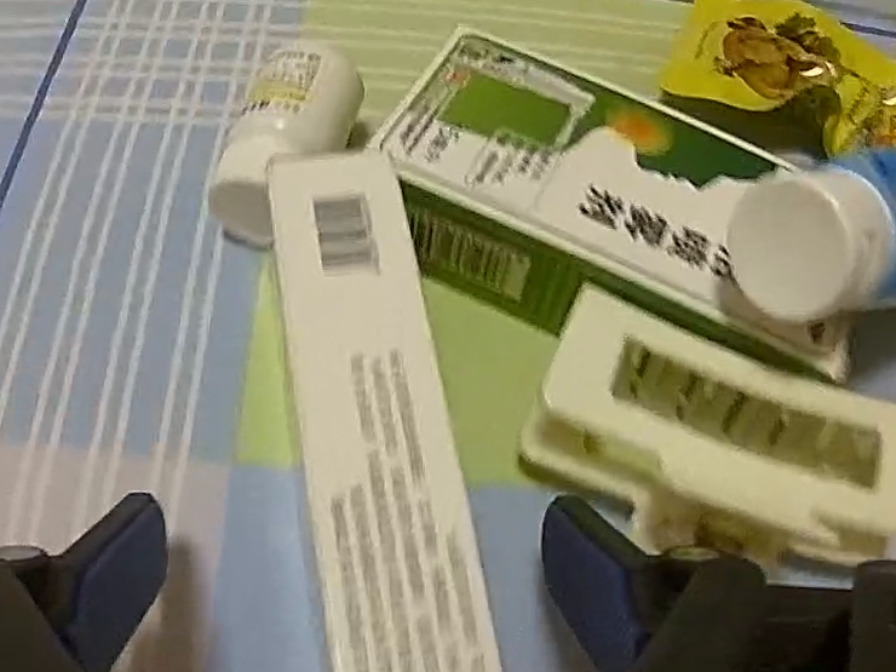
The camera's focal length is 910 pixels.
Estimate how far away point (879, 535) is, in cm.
15.5
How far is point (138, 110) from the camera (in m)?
0.243
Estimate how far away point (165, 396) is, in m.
0.197
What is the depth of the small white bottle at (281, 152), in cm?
22.6
